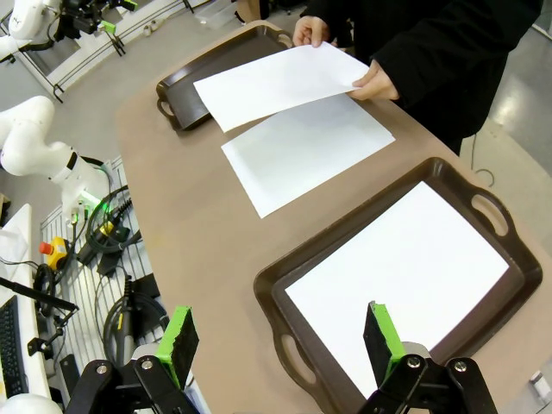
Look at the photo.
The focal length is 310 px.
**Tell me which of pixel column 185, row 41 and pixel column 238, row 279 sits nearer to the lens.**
Pixel column 238, row 279.

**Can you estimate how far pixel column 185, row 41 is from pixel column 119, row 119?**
235.7 centimeters.

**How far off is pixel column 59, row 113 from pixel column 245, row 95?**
358.1 centimeters.

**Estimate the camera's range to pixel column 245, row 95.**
52.4 centimeters.

